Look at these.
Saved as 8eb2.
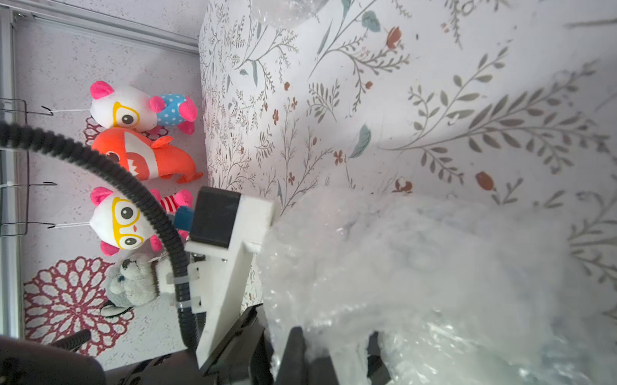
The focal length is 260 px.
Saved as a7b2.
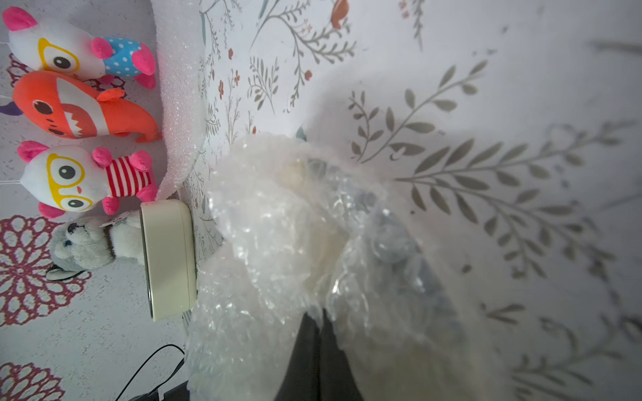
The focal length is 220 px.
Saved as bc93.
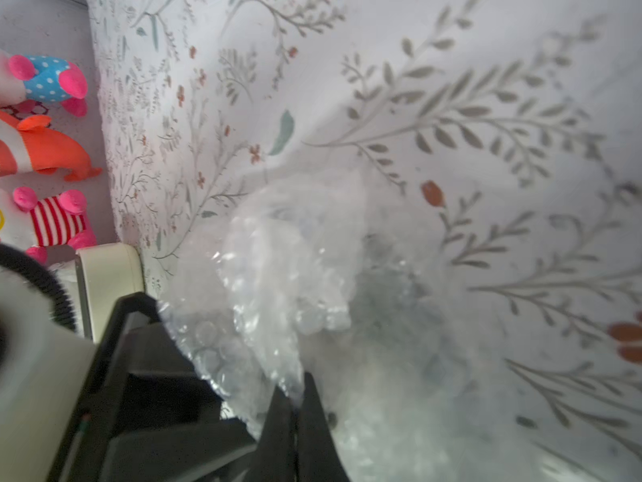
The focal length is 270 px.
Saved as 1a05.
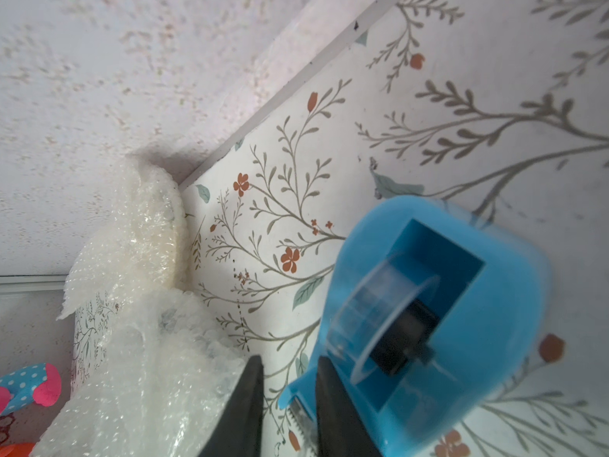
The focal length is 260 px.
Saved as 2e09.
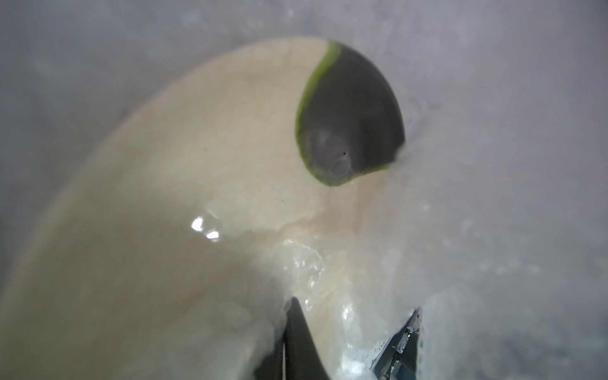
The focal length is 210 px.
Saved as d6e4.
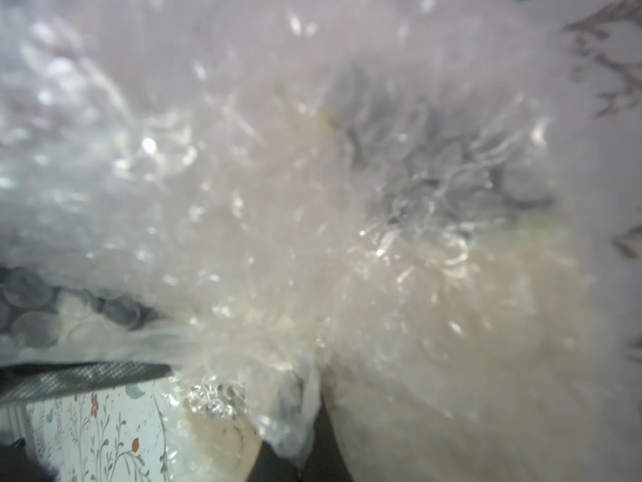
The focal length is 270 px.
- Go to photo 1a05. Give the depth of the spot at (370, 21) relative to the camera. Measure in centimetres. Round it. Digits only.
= 14
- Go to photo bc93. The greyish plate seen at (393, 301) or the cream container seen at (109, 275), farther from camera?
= cream container
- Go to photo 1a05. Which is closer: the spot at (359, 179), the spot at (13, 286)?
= spot at (359, 179)
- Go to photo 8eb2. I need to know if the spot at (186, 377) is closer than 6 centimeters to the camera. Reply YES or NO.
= NO
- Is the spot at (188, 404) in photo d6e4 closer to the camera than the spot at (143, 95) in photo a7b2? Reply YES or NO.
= YES
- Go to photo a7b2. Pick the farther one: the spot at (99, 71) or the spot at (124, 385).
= spot at (124, 385)
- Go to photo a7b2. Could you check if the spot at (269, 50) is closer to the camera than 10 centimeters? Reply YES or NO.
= NO
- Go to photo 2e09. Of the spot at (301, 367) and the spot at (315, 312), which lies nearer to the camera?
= spot at (301, 367)
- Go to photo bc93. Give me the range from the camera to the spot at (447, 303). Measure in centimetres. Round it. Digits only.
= 10
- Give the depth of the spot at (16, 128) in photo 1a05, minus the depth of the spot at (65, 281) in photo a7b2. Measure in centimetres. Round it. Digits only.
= -30
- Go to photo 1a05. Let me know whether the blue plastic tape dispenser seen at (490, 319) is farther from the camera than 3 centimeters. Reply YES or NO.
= YES
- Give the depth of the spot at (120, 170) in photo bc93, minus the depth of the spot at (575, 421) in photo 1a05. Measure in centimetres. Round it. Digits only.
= 33
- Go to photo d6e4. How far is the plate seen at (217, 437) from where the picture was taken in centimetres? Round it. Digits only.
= 14
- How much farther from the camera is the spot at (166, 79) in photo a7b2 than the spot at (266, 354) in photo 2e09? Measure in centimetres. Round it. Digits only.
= 36
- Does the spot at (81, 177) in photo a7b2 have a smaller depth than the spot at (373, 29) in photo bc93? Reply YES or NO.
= NO
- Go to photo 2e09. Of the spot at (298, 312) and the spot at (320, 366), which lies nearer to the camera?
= spot at (320, 366)
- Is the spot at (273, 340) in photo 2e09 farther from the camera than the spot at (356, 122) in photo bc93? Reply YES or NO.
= NO
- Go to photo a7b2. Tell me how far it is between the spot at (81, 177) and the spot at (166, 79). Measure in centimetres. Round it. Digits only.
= 23
